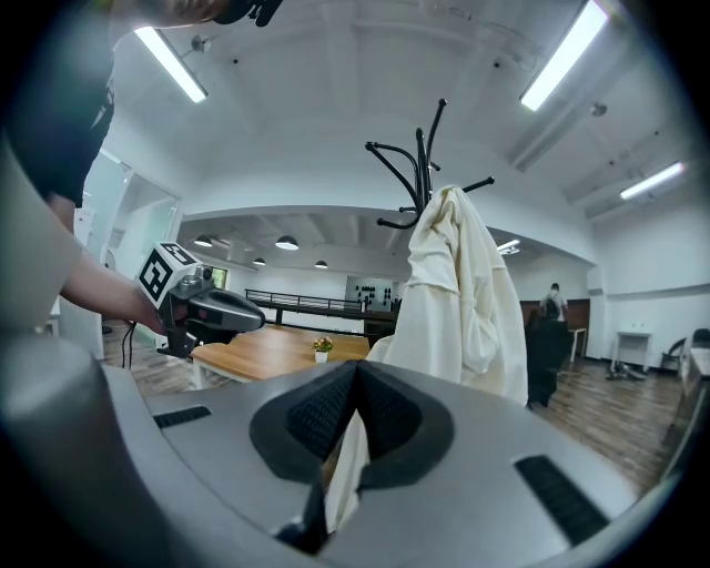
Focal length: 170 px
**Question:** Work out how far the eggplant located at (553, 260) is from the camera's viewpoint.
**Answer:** can't see any eggplant

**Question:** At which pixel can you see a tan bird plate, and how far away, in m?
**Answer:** not in this picture

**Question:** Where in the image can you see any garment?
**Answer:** (460, 294)

